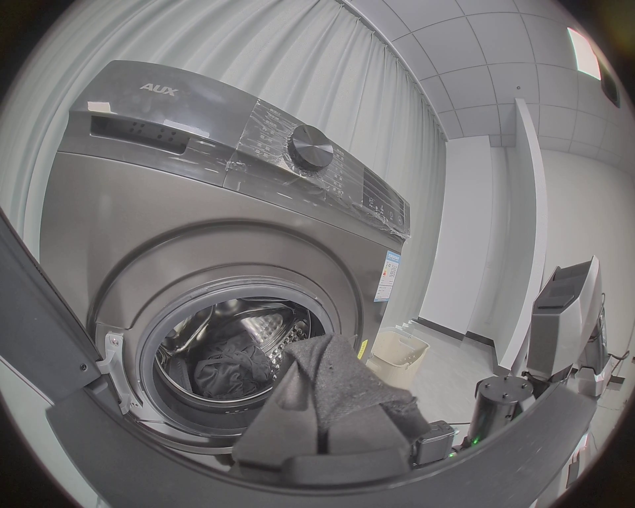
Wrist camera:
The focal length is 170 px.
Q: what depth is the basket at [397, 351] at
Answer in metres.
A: I'd say 0.838 m.
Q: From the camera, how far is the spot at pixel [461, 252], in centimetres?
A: Depth: 185.5 cm.
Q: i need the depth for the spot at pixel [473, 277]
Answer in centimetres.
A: Somewhere near 170.1 cm.
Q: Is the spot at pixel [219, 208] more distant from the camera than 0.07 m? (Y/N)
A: Y.
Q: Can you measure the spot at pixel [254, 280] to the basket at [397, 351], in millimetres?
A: It comes to 983 mm.
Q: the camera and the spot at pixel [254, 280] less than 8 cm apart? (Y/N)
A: N.
